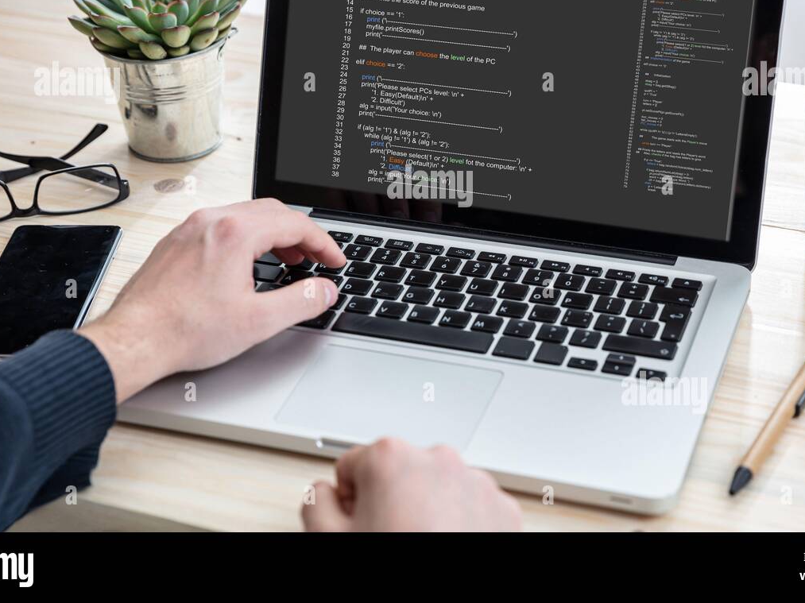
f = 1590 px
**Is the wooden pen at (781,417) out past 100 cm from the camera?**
no

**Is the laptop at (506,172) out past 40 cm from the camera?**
yes

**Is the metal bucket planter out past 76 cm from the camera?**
yes

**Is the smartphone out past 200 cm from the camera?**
no

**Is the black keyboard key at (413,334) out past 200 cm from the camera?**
no

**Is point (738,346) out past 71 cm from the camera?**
yes

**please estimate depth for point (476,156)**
Around 98.2 cm.

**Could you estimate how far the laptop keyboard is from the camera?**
That's 92.0 cm.

